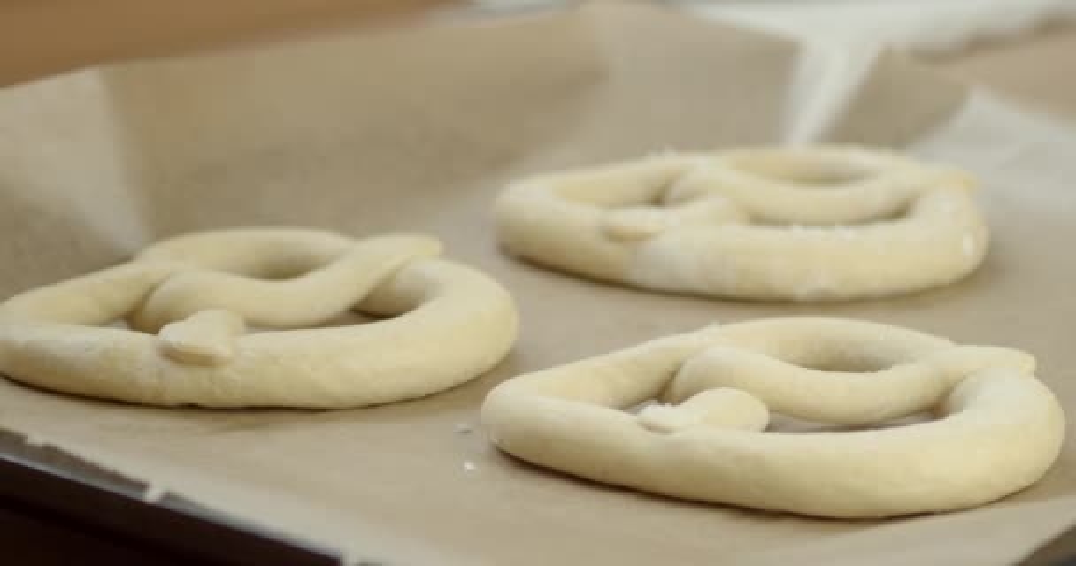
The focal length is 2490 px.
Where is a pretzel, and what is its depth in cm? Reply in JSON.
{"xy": [790, 382], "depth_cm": 59.2}
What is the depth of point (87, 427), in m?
0.603
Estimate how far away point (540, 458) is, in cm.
58.1
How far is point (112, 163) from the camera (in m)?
0.742
